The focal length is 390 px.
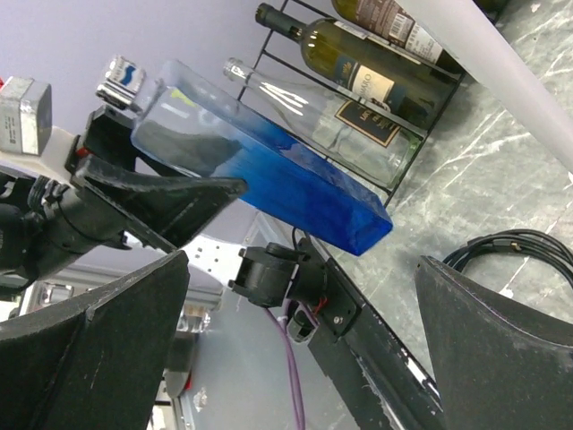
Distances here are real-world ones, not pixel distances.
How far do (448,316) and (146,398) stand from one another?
0.092 m

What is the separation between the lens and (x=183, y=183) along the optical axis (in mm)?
311

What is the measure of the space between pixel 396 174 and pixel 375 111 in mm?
92

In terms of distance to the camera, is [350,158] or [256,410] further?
[256,410]

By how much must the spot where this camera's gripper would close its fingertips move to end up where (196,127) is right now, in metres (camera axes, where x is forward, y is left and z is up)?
(0.151, 0.073, 0.084)

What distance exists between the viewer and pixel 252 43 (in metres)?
0.695

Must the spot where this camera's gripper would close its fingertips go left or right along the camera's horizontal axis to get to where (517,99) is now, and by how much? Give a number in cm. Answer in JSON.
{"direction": "right", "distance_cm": 14.0}

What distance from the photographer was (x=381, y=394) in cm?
47.6

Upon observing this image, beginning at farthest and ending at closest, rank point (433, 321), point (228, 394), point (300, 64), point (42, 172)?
point (228, 394), point (300, 64), point (42, 172), point (433, 321)

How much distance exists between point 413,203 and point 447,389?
17.36 inches

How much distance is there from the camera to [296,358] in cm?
63.2

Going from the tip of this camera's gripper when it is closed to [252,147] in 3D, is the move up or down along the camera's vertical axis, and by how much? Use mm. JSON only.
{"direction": "up", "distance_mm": 73}

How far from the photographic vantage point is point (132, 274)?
122 millimetres

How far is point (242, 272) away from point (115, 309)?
45.2cm

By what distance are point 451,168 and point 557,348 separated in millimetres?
470

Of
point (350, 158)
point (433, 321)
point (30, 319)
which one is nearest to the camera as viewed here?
point (30, 319)

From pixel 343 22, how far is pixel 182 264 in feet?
1.579

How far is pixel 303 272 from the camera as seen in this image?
58.2cm

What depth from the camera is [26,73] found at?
2.014 feet

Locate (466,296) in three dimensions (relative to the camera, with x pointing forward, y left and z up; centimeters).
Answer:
(9.6, -4.6, -2.1)

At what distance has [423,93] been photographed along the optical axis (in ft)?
1.555

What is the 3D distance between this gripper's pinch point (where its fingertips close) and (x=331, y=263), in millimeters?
481

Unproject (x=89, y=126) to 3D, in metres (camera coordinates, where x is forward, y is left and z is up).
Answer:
(0.330, 0.162, 0.073)

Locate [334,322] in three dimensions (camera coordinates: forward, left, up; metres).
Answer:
(0.576, -0.072, -0.160)

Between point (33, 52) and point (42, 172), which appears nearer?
point (42, 172)

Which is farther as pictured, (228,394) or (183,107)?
(228,394)

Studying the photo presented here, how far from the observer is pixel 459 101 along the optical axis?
0.509m
